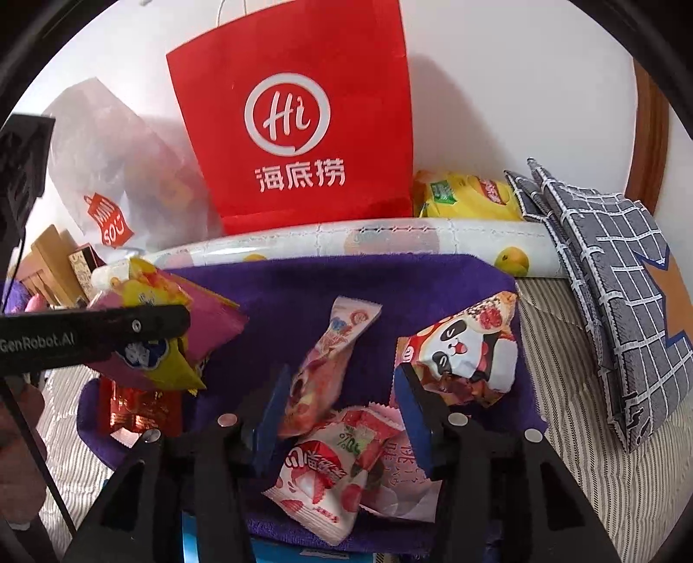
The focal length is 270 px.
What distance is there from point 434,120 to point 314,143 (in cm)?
18.5

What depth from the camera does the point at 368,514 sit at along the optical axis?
0.111m

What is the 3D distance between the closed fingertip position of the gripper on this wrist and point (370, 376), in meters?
0.057

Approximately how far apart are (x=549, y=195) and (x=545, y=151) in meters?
0.173

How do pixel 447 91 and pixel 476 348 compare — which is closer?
pixel 476 348

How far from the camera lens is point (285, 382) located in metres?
0.105

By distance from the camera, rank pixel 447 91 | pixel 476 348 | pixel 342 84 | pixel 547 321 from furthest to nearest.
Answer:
pixel 447 91, pixel 547 321, pixel 342 84, pixel 476 348

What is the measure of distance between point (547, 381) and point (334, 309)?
0.181 meters

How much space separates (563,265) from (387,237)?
180mm

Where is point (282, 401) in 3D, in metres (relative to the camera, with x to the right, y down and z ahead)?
(-0.024, 0.039, 0.098)

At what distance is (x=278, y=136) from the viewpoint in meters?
0.211

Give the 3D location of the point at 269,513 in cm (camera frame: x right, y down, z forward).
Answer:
(-4.0, 11.5, 10.7)

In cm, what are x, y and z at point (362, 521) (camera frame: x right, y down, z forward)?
(1.1, 12.0, 10.9)

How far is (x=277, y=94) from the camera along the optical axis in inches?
7.04

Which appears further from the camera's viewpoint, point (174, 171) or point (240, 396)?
point (174, 171)

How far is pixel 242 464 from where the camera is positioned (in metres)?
0.062

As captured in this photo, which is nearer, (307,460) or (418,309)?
(307,460)

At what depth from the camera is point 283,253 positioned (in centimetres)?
23.5

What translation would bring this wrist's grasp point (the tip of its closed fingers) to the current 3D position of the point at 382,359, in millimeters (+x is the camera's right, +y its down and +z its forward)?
(28, 5, 60)

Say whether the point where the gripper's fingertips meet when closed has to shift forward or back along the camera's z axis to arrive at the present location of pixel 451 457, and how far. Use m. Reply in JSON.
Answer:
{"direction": "back", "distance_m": 0.065}

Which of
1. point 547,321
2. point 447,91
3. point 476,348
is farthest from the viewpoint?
point 447,91

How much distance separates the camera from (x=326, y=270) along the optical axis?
0.229m

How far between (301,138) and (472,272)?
19.2cm

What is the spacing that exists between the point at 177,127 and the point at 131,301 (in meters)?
0.357

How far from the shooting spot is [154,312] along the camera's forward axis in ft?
0.369

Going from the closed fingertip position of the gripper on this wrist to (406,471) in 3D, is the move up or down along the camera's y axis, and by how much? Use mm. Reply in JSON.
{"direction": "down", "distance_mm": 46}

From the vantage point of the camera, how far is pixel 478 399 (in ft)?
0.395
